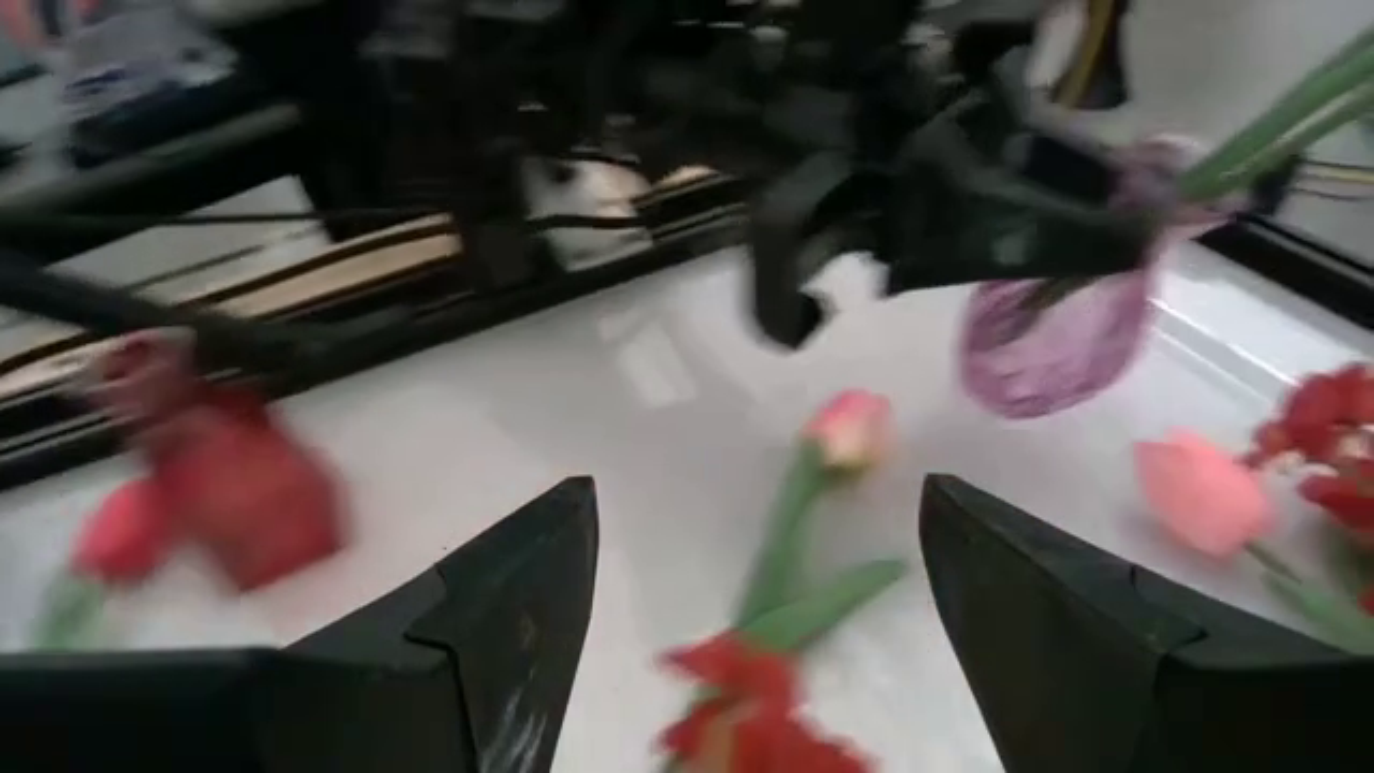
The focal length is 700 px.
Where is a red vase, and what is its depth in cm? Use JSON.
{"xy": [245, 494], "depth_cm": 28.4}
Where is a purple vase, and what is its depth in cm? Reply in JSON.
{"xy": [1033, 368], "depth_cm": 25.6}
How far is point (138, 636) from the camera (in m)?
0.30
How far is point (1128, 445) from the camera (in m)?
0.30
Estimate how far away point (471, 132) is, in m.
0.33
